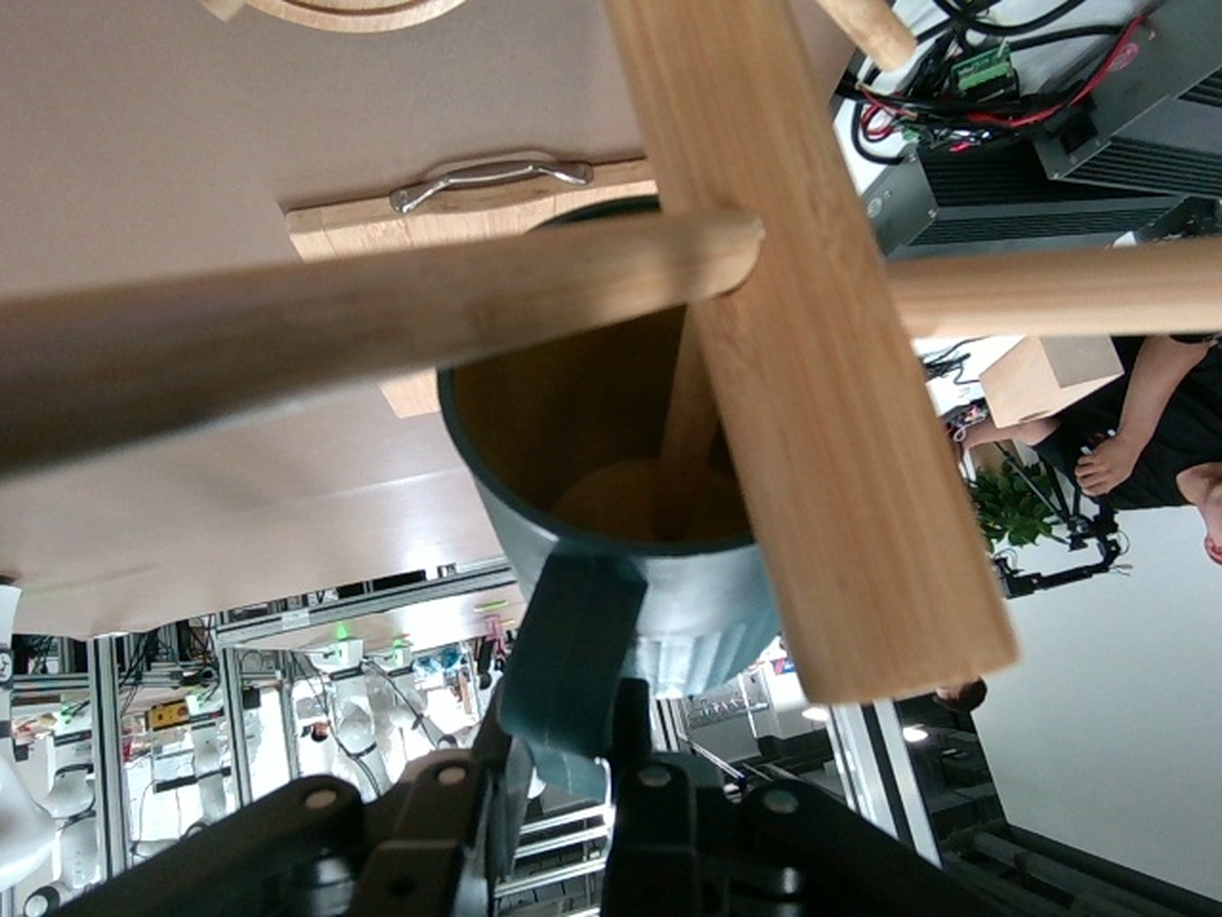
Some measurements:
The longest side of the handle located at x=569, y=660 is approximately 31 mm.
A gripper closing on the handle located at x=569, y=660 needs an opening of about 18 mm.
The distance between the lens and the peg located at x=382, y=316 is 68 mm.
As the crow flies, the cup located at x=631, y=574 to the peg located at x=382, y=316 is 70 mm.
